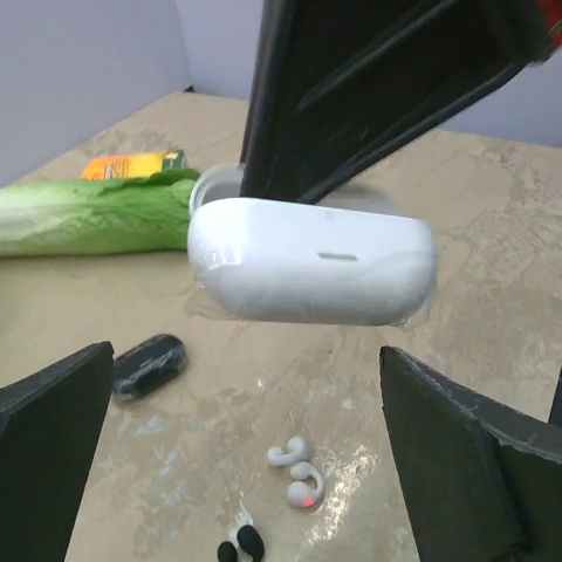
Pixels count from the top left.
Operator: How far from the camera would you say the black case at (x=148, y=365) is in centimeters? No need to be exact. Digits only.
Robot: 35
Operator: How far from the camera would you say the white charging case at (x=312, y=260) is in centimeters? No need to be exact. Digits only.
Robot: 11
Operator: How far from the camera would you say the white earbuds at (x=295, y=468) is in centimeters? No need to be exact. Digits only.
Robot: 29
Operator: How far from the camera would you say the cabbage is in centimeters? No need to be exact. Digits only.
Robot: 45
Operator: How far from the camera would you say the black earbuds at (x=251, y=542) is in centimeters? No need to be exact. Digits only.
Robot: 26
